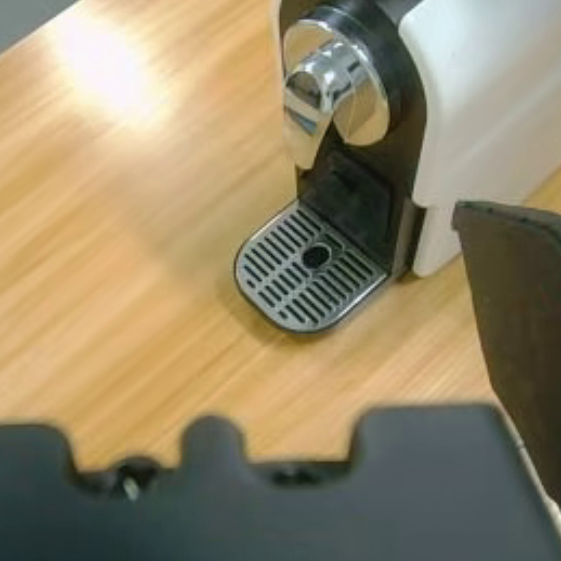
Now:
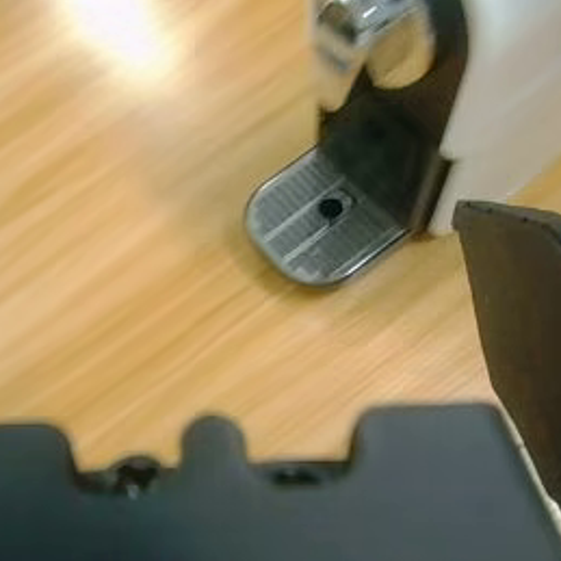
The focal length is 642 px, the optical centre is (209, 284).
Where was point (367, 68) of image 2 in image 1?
[333, 129]
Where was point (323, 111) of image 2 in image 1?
[299, 168]
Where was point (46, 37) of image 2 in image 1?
[42, 104]
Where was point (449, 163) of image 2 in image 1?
[423, 210]
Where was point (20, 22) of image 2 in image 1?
[13, 94]
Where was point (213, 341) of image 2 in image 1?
[212, 390]
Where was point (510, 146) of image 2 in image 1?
[482, 187]
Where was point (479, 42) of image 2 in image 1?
[437, 99]
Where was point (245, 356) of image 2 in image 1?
[245, 404]
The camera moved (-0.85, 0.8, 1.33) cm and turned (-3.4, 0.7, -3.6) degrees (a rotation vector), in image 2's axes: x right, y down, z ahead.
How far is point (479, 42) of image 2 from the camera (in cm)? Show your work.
In image 1: (437, 99)
Lens distortion: small
With the camera's turn undone = (437, 99) rotated by (3.4, -0.7, 3.6) degrees = (445, 73)
Shift in x = 445 - 479 = -34 px
Pixels from centre = 445 - 209 = 236 px
Depth = (focal length × move right - pixels from centre × move ahead) / shift = (642 × (-0.85) - 236 × 1.33) / (-34) = (-545.7 - 313.88) / (-34) = -859.58 / (-34) = 25.3 cm
